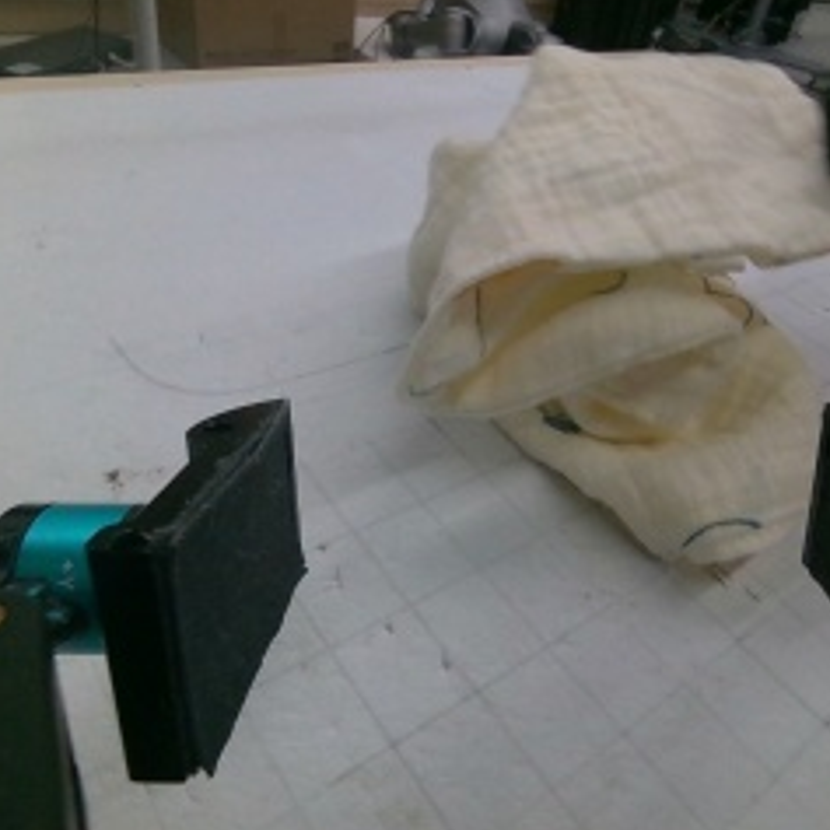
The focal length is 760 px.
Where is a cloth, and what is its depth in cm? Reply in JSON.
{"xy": [646, 176], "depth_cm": 17.4}
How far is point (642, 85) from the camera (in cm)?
19.5
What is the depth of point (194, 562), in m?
0.07
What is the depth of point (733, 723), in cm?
15.7
